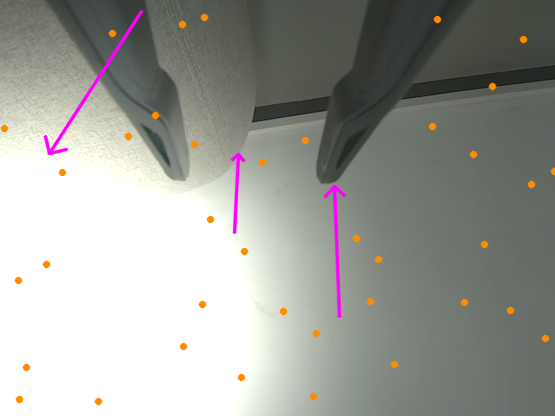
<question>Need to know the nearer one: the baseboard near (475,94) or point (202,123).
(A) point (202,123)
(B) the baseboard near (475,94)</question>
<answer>(A)</answer>
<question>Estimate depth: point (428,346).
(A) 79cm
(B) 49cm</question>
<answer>(B)</answer>
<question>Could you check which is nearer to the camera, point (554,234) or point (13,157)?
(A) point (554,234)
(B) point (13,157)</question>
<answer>(B)</answer>
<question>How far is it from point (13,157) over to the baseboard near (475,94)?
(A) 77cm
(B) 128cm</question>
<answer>(A)</answer>
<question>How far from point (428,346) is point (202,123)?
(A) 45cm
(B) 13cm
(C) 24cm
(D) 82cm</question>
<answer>(A)</answer>
